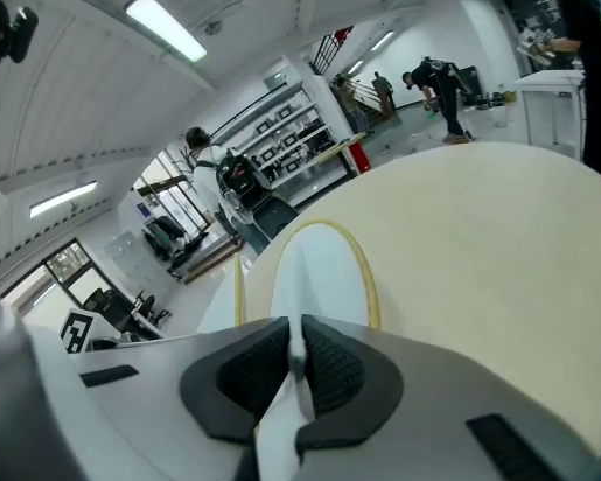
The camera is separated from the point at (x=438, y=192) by 38.6 centimeters.
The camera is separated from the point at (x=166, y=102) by 201.9 centimeters.
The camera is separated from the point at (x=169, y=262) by 429.0 centimeters.
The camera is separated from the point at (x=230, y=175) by 115.3 centimeters.
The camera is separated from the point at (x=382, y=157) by 297.0 centimeters.
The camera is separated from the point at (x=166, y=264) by 406.8 centimeters.
